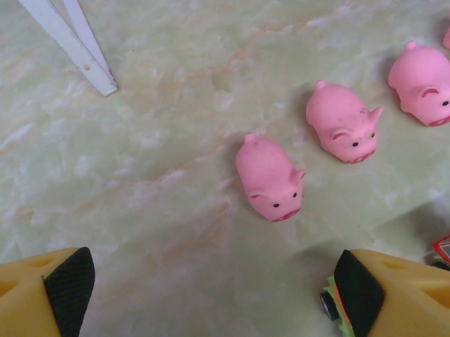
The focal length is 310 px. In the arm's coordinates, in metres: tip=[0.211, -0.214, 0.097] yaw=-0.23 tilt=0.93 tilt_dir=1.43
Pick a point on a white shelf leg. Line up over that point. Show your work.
White shelf leg: pixel (55, 29)
Going straight down, the gripper lands at: (232, 262)
Offset right in the picture: about -0.088 m
Offset up in the picture: about 0.111 m
Picture right, in the arm's axes = (cos(yaw), sin(yaw)) = (cos(-0.23), sin(-0.23)) = (0.974, -0.228)
Picture up, in the arm's axes = (-sin(yaw), cos(yaw)) = (0.228, 0.974)
Move = offset right * picture right + offset up * picture up = -0.088 * (0.974, -0.228) + 0.111 * (0.228, 0.974) = (-0.060, 0.128) m
Target = tip + move = (0.211, -0.214) + (-0.060, 0.128) = (0.151, -0.086) m
Length of the move = sqrt((-0.060)^2 + 0.128^2) = 0.141 m
Lined up to begin with (within 0.02 m)? 0.141 >= 0.02, so no
